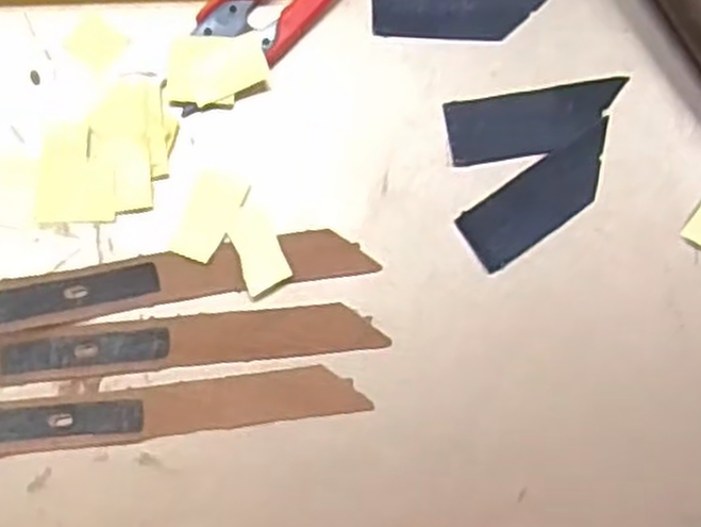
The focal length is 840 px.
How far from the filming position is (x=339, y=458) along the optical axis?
28.1cm

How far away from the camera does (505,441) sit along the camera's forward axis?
288 millimetres

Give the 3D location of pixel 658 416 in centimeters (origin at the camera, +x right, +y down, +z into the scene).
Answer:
(10.7, 5.3, 29.7)

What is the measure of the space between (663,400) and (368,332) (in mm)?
107

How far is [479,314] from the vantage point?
29.3 cm

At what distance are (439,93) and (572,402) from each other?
4.63 inches

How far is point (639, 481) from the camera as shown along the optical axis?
0.961 ft

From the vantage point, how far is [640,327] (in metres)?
0.301

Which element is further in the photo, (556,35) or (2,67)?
(556,35)

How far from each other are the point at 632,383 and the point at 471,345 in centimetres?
5.8

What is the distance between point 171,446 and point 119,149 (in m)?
0.100

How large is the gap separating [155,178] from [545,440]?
159mm

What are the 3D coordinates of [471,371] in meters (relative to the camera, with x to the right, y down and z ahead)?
(0.041, 0.037, 0.290)

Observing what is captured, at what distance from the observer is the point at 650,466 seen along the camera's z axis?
11.60 inches

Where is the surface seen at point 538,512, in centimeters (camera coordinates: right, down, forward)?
(6.4, 8.4, 28.6)

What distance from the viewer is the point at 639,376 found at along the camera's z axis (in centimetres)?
29.8

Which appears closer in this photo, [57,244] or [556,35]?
[57,244]

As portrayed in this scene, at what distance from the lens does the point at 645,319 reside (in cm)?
30.1

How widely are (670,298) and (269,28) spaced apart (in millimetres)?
170

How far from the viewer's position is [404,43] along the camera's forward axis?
0.302 m
